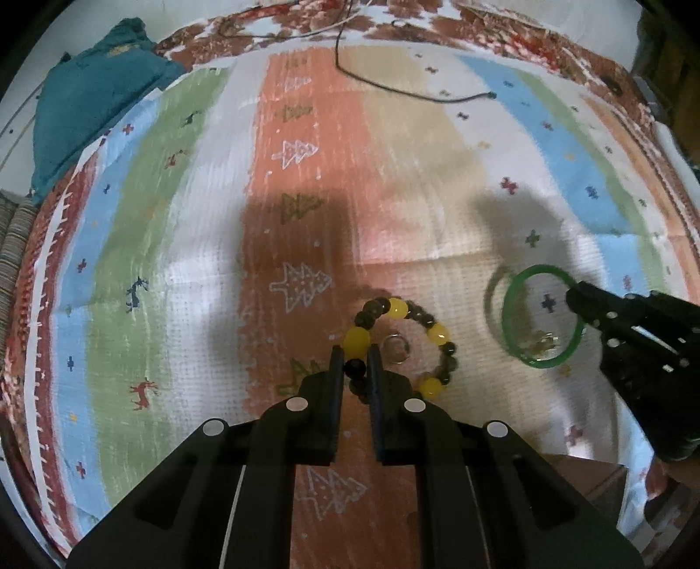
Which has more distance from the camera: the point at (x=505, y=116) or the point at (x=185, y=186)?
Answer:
the point at (x=505, y=116)
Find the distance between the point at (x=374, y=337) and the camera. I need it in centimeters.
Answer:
16.6 centimetres
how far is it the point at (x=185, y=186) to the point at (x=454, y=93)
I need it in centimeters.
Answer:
33.0 centimetres
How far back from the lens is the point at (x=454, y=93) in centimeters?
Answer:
25.9 centimetres
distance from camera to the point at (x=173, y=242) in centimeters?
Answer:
18.2 centimetres
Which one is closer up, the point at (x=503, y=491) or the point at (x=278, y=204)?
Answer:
the point at (x=503, y=491)
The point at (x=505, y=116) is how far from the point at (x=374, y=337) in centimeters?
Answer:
31.7 centimetres
